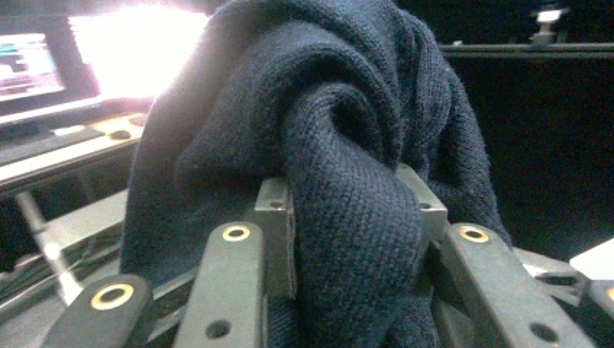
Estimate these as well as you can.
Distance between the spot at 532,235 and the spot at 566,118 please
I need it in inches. Looks like 18.3 in.
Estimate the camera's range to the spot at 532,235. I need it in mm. 1233 mm, roughly.
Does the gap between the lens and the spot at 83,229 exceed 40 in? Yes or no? yes
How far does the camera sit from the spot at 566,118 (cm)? Close to 106.5 cm.
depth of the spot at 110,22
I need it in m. Estimated at 1.431 m.
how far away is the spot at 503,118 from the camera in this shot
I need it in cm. The spot at 503,118 sits about 115.0 cm away.
